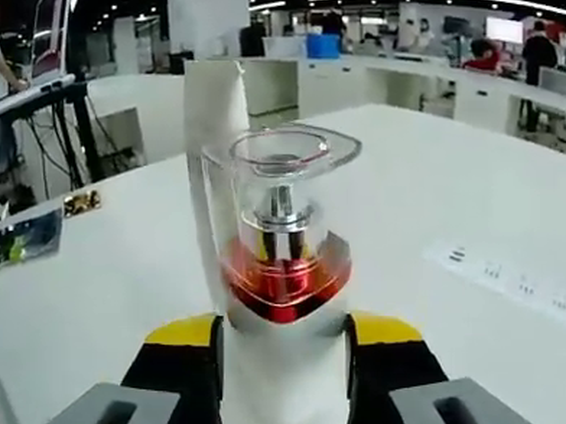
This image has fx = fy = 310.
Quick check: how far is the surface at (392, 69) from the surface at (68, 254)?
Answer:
roughly 241.9 cm
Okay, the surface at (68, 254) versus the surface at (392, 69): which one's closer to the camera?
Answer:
Going with the surface at (68, 254).
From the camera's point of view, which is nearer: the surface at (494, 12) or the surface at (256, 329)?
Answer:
The closer one is the surface at (256, 329).
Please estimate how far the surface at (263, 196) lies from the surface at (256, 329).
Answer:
Roughly 4.6 cm in a straight line.
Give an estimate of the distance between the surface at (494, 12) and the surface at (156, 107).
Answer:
Approximately 576.5 cm.
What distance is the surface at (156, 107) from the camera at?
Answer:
Roughly 176.1 cm from the viewpoint.
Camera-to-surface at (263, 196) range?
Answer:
The depth is 8.6 cm.
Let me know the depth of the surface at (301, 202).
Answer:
It's roughly 8.7 cm from the lens.
